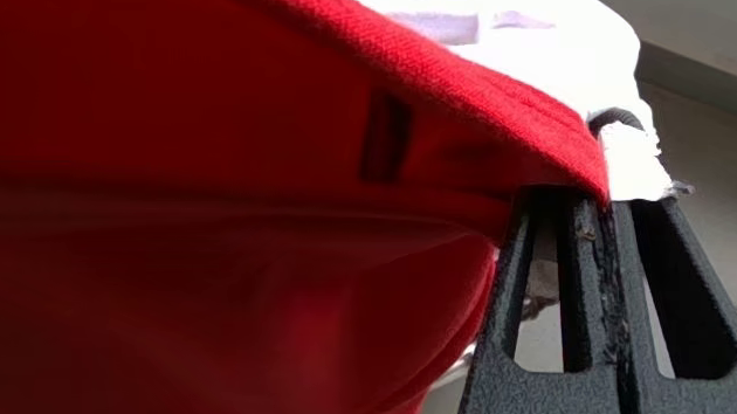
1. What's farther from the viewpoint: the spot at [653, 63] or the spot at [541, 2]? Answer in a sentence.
Of the spot at [653, 63] and the spot at [541, 2], the one farther from the camera is the spot at [653, 63].
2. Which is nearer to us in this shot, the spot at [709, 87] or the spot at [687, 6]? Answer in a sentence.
Looking at the spot at [709, 87] and the spot at [687, 6], what sits nearer the lens is the spot at [687, 6].
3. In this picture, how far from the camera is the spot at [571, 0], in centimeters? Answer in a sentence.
The spot at [571, 0] is at a depth of 50.4cm.
